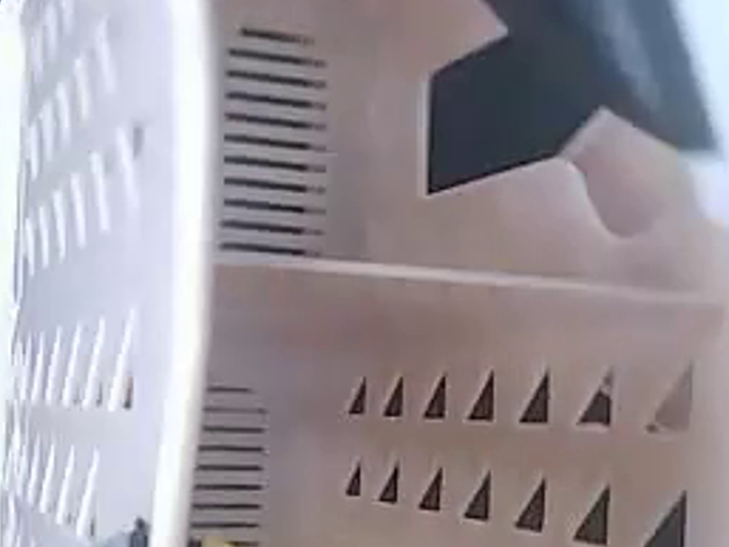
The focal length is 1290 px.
Tell me the distance from the camera to the point at <199, 276>. Measure in centimeters. Roughly is fine. 12cm
Tell me the distance from the camera to the point at <330, 233>. Measure in centimeters. Roughly is fine. 25cm
Tell me the distance from the camera to the point at <699, 477>. Measure in centimeters. Roughly is fine. 16cm
Tell me the distance from the camera to the point at <673, 401>. Measure in centimeters. Roughly is fine. 17cm
Tell me the distance from the camera to the point at <475, 117>. Measure in centimeters. Roughly is fine. 30cm
